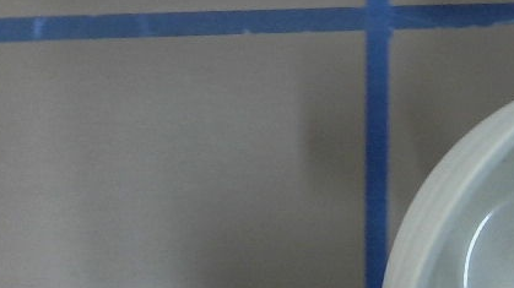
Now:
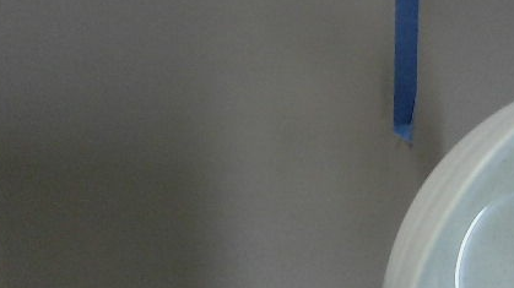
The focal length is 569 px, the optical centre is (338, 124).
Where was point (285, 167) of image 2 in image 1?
out of view
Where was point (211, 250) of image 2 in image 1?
out of view
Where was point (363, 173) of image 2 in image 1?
out of view
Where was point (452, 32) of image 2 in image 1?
out of view
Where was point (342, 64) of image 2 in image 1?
out of view
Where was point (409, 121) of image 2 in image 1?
out of view
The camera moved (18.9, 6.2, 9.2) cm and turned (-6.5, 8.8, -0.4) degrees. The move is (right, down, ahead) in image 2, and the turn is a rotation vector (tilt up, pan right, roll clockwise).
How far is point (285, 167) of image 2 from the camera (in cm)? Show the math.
Same point in image 1: out of view, so can't triangulate
Depth ≈ 21.6 cm
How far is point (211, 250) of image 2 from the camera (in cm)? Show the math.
Same point in image 1: out of view, so can't triangulate
Depth ≈ 21.6 cm
